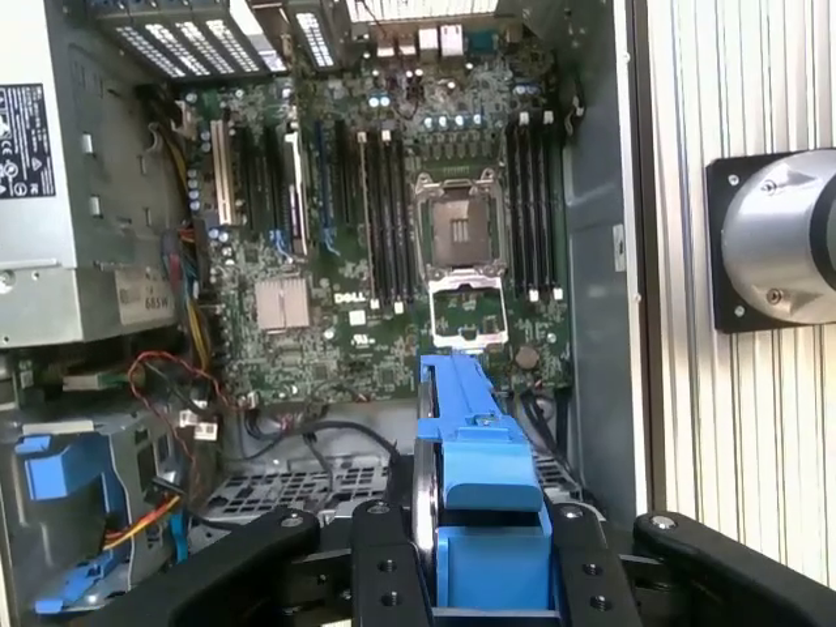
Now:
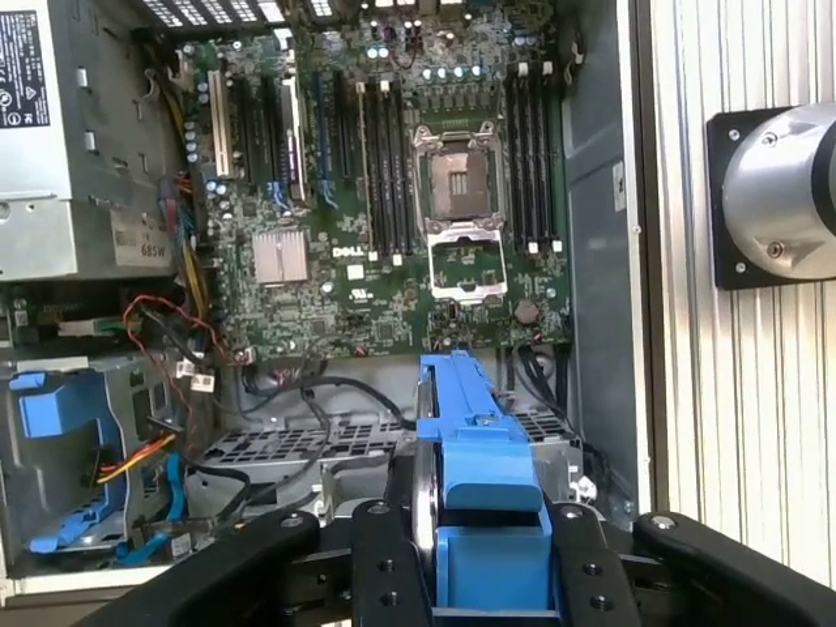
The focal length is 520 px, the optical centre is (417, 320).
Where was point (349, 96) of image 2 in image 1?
[351, 143]
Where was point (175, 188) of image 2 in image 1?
[179, 242]
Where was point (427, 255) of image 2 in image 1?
[428, 301]
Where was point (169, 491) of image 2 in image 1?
[173, 545]
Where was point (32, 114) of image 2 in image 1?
[37, 184]
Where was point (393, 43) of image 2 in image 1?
[395, 91]
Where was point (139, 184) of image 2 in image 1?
[142, 239]
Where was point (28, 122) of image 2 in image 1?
[34, 192]
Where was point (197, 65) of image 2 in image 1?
[200, 114]
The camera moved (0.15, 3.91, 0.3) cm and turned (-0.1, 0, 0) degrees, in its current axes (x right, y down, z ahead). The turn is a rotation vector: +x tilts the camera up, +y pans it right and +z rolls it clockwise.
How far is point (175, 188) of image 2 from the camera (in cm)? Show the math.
In image 1: (179, 242)
Lens distortion: small
Corrected for the turn = (179, 242) rotated by (0.1, 0, 0) degrees = (179, 241)
Disparity in y = 241 - 188 = 53 px
Pixels from centre = 241 - 320 = -79 px
Depth = (focal length × move down - pixels from centre × move ahead) / disparity = (520 × 3.91 - (-79) × 0.3) / 53 = (2033.2 - (-23.7)) / 53 = 2056.9 / 53 = 38.8 cm
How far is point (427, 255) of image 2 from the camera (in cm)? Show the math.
In image 1: (428, 301)
Lens distortion: small
Corrected for the turn = (428, 301) rotated by (0.1, 0, 0) degrees = (428, 300)
Disparity in y = 300 - 255 = 45 px
Pixels from centre = 300 - 320 = -20 px
Depth = (focal length × move down - pixels from centre × move ahead) / disparity = (520 × 3.91 - (-20) × 0.3) / 45 = (2033.2 - (-6)) / 45 = 2039.2 / 45 = 45.3 cm
